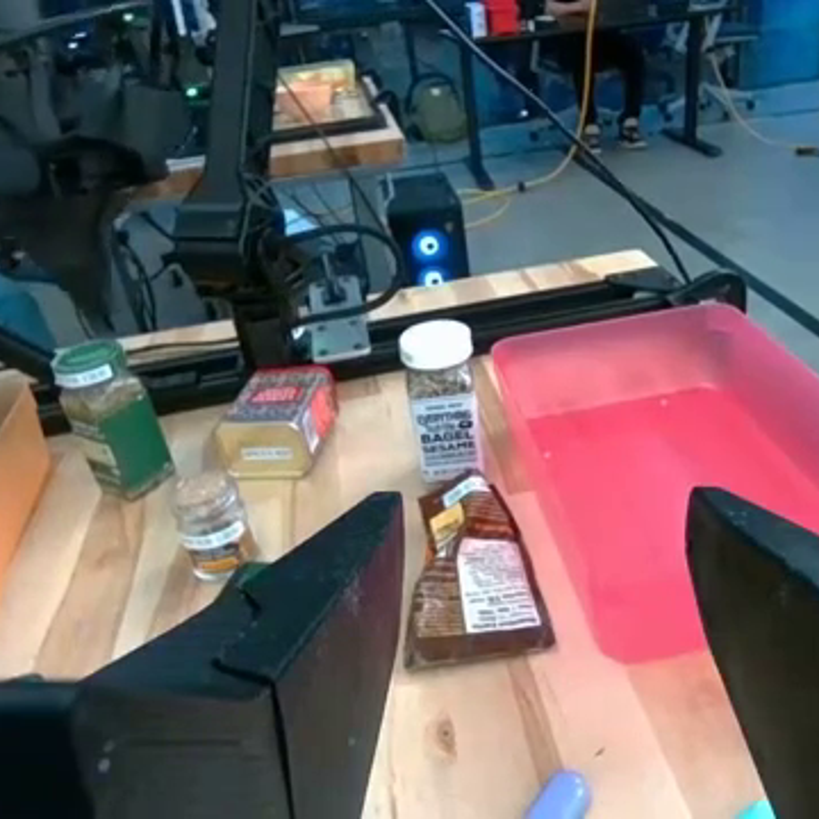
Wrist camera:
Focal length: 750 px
Q: Estimate the sideways and vertical offset of the brown packet from the gripper's line of sight.
A: Move 1.8 centimetres left and 19.3 centimetres down.
Q: Is the white-lidded jar at x=435, y=342 on the gripper's right or left side?
A: Easy: left.
Q: How much more must the gripper move forward for its fingers to be level with the brown packet?
A: The brown packet is 24.8 centimetres ahead.
Q: Given the gripper's current pointing direction, how far ahead of the fingertips is the white-lidded jar at x=435, y=342?
A: The white-lidded jar at x=435, y=342 is 36.8 centimetres ahead.
